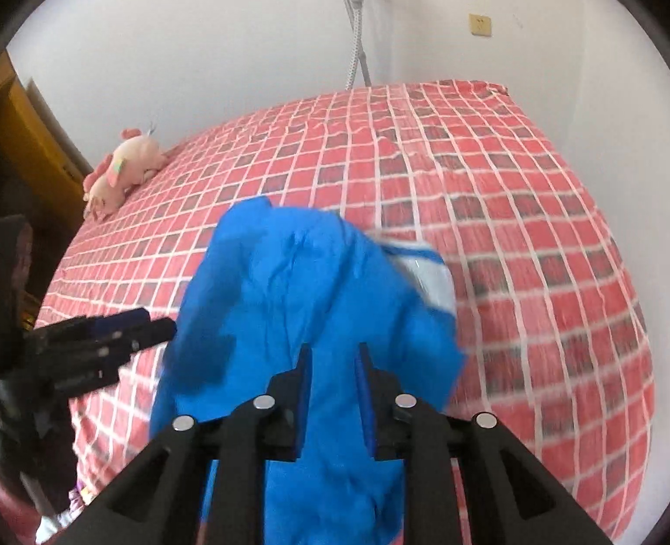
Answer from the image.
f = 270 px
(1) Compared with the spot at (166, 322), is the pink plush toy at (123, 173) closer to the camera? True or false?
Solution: False
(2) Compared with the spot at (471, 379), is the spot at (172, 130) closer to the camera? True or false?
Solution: False
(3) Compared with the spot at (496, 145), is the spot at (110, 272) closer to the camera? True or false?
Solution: False
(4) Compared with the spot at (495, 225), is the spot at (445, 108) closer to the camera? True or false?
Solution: False
